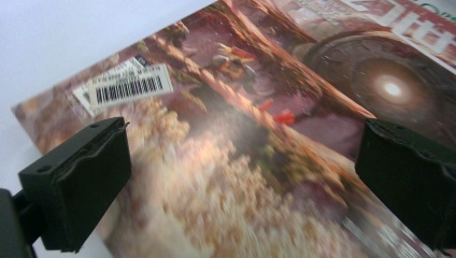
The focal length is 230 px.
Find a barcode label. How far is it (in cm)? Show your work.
Location: (143, 83)
Endpoints: (89, 95), (168, 77)
Size in pixels = sqrt((168 - 89)^2 + (95 - 77)^2) = 81 px
Physical size ≈ 4.0 cm
Depth = focal length * physical size / size in pixels = 230 * 4.0 / 81 = 11.4 cm
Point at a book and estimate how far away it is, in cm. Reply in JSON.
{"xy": [279, 69], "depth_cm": 13.6}
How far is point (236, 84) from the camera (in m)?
0.13
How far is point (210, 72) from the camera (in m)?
0.13
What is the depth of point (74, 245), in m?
0.06
